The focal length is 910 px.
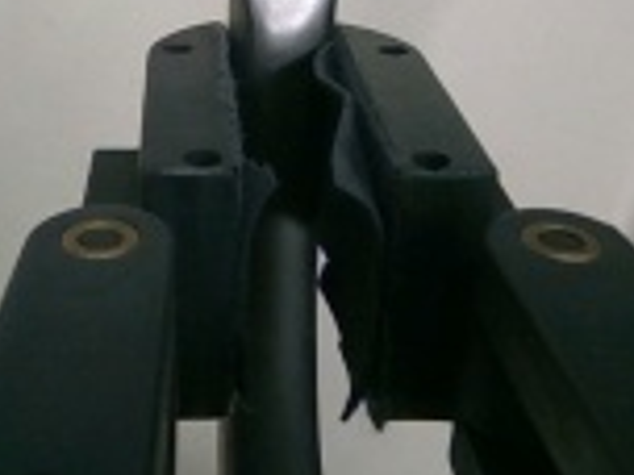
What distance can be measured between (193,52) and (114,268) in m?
0.04

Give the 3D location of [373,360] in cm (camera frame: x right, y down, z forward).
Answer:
(0.5, 1.1, 8.6)

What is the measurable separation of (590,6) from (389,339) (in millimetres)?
154

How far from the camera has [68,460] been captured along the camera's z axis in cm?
5.5

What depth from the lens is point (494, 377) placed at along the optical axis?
81 mm

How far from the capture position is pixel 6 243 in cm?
15.8

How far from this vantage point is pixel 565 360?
0.07 metres

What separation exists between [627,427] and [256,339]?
4.3 centimetres

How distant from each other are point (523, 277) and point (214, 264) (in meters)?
0.03

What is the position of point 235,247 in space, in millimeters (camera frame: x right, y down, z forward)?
(-8, 1, 84)

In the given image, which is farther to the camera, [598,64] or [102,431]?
[598,64]

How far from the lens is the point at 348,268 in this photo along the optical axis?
9.0 cm

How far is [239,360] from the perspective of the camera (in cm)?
9.1

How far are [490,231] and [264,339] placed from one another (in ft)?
0.09

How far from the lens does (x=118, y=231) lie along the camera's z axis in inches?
3.02

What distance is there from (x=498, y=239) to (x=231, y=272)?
0.02 meters

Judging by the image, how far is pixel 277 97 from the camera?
0.11 m

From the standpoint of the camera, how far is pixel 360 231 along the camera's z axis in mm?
87

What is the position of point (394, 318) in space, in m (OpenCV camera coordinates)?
(0.007, 0.007, 0.084)
